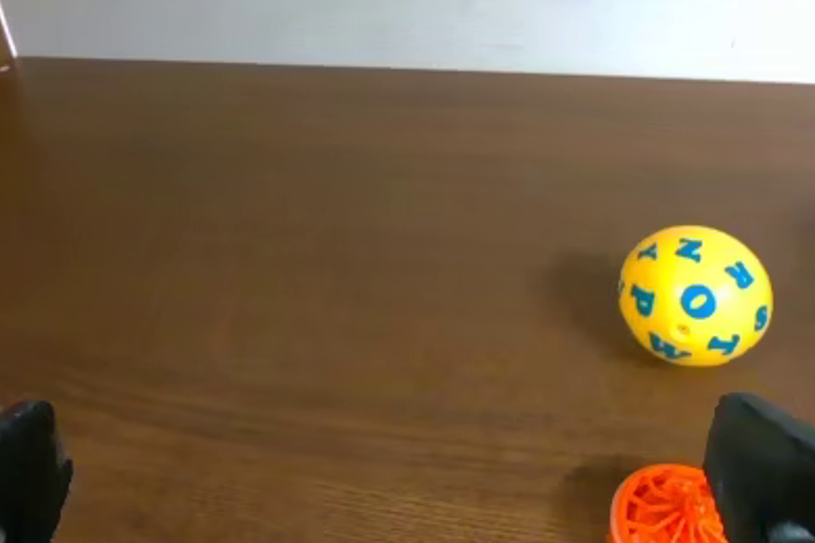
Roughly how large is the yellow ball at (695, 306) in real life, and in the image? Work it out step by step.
True size ≈ 6.1 cm
Endpoints: (695, 226), (695, 366)
Size in pixels = 366 − 226 = 140 px
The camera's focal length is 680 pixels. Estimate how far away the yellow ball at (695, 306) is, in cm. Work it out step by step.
Distance from the camera = focal length × true size / size in pixels = 680 × 6.1 / 140 = 29.6 cm
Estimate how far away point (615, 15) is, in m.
0.575
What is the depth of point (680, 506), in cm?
23.7
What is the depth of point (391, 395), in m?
0.317
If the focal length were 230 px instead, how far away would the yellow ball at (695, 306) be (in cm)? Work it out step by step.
Distance from the camera = focal length × true size / size in pixels = 230 × 6.1 / 140 = 10.0 cm
